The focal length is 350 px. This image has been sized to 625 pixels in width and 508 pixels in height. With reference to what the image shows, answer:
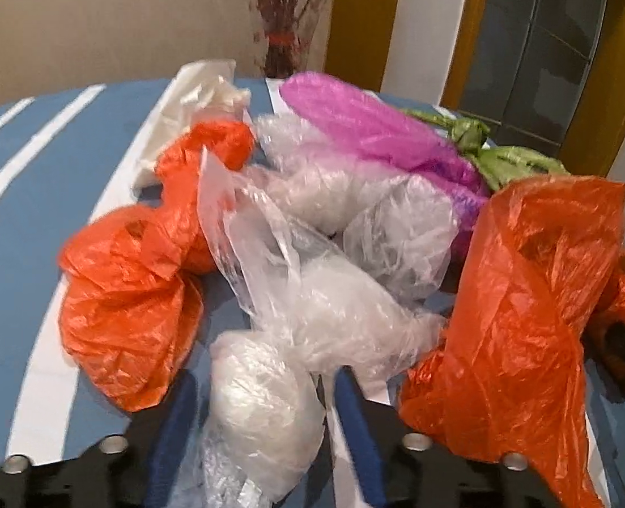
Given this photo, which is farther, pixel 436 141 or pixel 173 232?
pixel 436 141

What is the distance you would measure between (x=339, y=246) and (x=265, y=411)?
0.104m

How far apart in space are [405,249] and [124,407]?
0.450 ft

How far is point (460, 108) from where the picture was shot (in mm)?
1258

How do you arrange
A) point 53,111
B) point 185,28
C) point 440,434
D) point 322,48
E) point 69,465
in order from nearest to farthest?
point 69,465 → point 440,434 → point 53,111 → point 185,28 → point 322,48

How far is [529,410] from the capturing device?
87mm

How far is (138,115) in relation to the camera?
31.4 centimetres

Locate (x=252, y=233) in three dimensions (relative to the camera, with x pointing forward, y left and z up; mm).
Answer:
(146, 25, 9)

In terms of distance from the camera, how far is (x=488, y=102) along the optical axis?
4.078 feet

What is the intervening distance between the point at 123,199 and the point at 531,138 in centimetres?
173.9

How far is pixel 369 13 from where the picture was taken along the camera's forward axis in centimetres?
71.9

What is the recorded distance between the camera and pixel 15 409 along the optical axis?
0.093 metres

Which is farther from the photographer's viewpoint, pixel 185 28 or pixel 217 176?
pixel 185 28

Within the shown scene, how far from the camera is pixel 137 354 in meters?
0.115

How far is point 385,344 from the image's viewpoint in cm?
13.1

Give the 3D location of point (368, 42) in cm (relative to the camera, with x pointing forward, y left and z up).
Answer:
(77.5, -15.8, 54.5)

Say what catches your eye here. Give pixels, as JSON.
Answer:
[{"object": "clear bag", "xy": [263, 408]}]

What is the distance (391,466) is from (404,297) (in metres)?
0.100
